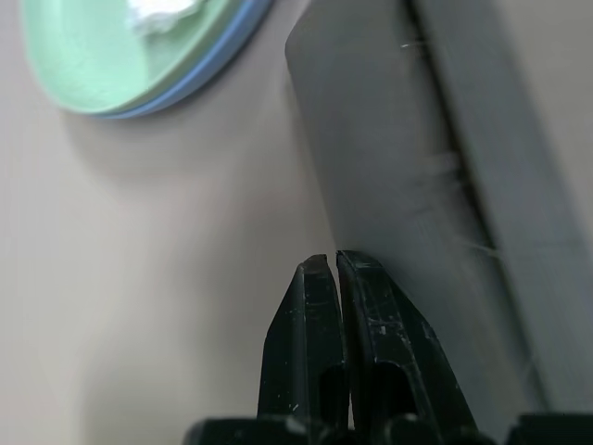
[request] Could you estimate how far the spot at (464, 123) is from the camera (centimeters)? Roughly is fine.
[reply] 9 cm.
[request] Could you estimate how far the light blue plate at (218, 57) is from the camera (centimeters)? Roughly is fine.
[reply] 15 cm.
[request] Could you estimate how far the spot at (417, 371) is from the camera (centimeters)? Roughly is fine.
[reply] 6 cm.
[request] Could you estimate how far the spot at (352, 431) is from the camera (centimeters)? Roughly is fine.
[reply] 6 cm.
